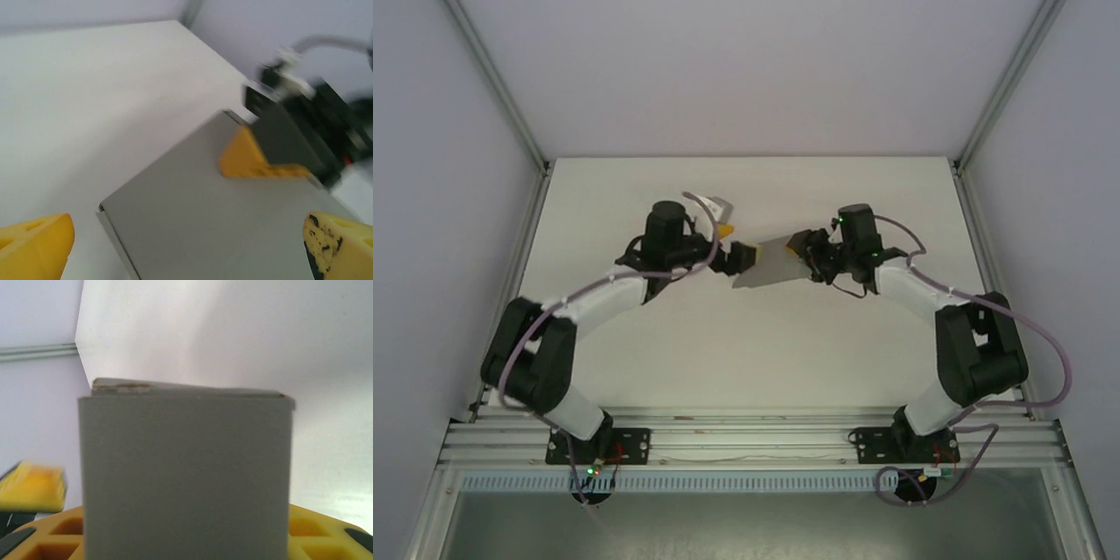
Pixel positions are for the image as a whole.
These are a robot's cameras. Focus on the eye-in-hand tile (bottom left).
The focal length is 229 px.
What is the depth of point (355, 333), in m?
0.129
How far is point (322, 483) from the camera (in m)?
0.167
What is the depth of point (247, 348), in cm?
19.2
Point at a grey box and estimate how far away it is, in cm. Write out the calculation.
Position in the image: (185, 473)
Edges: (81, 468), (289, 468)
Size in the image = 289 − 81 = 208 px
Actual size ≈ 4.5 cm
Depth = focal length × actual size / size in the image = 229 × 4.5 / 208 = 5.0 cm
